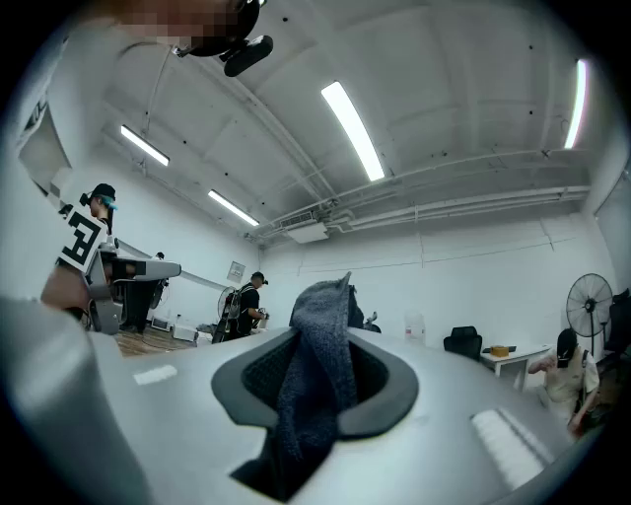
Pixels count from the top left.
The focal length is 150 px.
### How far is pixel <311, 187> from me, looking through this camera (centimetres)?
Roughly 261.0 cm.

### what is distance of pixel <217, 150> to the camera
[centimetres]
It's roughly 211.4 cm from the lens.

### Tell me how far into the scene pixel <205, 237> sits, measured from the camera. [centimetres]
341.1 cm, roughly.

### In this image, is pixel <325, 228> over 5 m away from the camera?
No

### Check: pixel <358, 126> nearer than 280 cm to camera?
Yes

